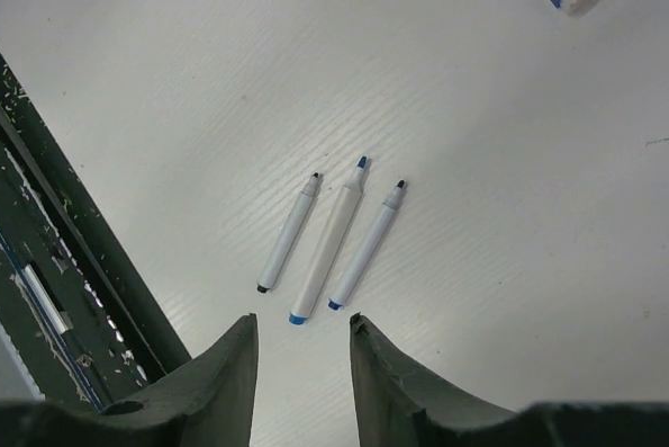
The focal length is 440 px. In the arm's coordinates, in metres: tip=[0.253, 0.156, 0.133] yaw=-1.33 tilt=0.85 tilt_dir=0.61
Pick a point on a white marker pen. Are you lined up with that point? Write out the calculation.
White marker pen: pixel (350, 194)
Going straight down, the gripper lands at: (382, 279)
Error right in the image: about -0.020 m
Error up in the image: about 0.050 m
Image right, in the arm's axes = (cos(yaw), sin(yaw)) = (cos(-1.33), sin(-1.33)) = (0.238, -0.971)
Image up, in the arm's axes = (-sin(yaw), cos(yaw)) = (0.971, 0.238)
Move = error right * image right + error up * image up = -0.020 * (0.238, -0.971) + 0.050 * (0.971, 0.238) = (0.044, 0.031) m
New position = tip + move = (0.253, 0.156) + (0.044, 0.031) = (0.297, 0.187) m
Length of the move = sqrt(0.044^2 + 0.031^2) = 0.054 m
Lined up (within 0.02 m)? 0.054 >= 0.02, so no
